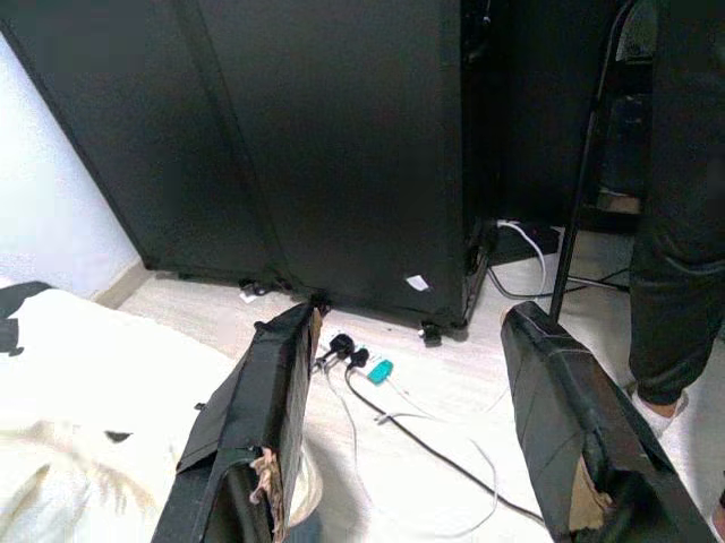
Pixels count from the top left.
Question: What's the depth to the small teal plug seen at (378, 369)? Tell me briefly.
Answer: 938 mm.

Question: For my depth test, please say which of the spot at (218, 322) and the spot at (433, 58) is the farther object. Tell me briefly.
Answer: That would be the spot at (218, 322).

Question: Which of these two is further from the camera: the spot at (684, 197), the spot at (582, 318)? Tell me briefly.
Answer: The spot at (582, 318), I'd say.

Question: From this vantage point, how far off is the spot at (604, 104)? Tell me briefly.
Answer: Maybe 721 mm.

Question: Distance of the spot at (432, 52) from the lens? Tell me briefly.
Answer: Estimated at 594 mm.

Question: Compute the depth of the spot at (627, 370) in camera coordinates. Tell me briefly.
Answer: I'd say 884 mm.

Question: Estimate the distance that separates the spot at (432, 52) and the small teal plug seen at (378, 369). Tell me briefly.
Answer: Straight line: 600 mm.

